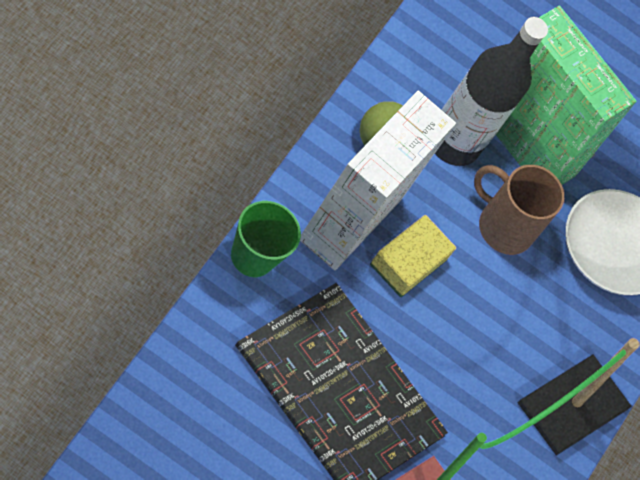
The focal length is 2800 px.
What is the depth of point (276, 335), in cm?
348.5
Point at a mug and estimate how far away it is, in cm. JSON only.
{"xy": [518, 207], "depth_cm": 356.1}
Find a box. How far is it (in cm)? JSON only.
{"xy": [565, 103], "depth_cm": 357.4}
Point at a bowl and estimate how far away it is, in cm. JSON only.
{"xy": [607, 240], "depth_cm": 370.3}
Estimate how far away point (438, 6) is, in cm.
379.4
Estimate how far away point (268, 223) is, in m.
3.519
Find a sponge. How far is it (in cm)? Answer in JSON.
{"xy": [412, 256], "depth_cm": 356.4}
